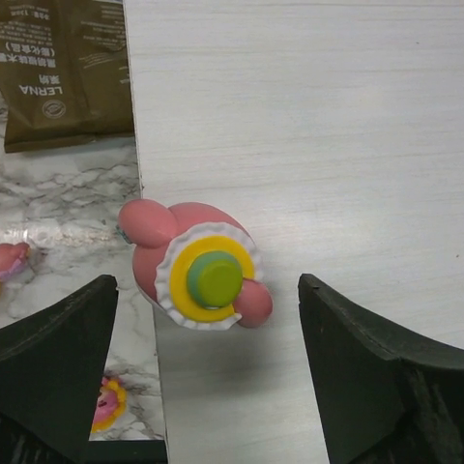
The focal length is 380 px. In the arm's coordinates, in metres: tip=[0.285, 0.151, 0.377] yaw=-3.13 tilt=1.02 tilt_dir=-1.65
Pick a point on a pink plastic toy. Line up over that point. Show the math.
Pink plastic toy: at (196, 258)
Going straight down, the gripper lands at: (206, 284)
Error right in the image ~ -0.007 m
Error up in the image ~ 0.006 m
Image right, in the arm's axes = (cos(yaw), sin(yaw)) = (cos(-3.13), sin(-3.13)) = (-1.000, -0.012)
Image up, in the arm's axes = (-sin(yaw), cos(yaw)) = (0.012, -1.000)
Move = error right * image right + error up * image up = -0.007 * (-1.000, -0.012) + 0.006 * (0.012, -1.000) = (0.007, -0.006) m
Goal = tip + move = (0.285, 0.151) + (0.007, -0.006) = (0.292, 0.145) m
Length of the move = sqrt(0.007**2 + (-0.006)**2) = 0.009 m
Lined up before moving (within 0.02 m)? 0.009 < 0.02, so yes
